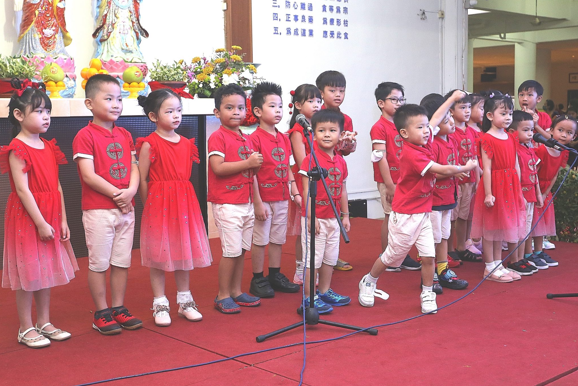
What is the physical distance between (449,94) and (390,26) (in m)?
4.14

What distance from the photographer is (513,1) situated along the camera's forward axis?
12.4m

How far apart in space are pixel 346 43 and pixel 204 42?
1767mm

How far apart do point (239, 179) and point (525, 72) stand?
43.3 ft

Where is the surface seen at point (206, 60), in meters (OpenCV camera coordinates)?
(-0.72, -1.15, 5.66)

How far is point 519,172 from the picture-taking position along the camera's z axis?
13.0 feet

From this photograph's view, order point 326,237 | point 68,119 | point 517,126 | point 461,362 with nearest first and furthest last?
point 461,362 → point 326,237 → point 517,126 → point 68,119

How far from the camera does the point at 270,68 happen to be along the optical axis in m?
6.67

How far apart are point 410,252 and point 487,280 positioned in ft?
2.88

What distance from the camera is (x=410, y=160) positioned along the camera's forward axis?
3.20 m

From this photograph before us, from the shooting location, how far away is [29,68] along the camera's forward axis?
4.68m

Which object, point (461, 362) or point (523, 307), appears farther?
point (523, 307)

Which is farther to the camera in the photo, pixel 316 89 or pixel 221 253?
pixel 221 253

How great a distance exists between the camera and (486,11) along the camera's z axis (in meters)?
12.6

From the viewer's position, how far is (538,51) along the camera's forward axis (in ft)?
53.2

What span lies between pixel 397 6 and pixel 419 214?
5194mm

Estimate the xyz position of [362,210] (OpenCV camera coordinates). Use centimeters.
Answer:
(83, 19, 734)

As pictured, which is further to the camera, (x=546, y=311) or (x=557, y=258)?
(x=557, y=258)

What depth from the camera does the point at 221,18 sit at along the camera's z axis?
21.1ft

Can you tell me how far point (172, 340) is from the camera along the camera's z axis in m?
2.91

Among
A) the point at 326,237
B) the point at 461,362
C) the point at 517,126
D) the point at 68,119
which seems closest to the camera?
the point at 461,362

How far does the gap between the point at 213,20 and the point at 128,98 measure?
65.5 inches

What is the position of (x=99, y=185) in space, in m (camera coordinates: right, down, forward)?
(-0.85, -0.03, 2.94)
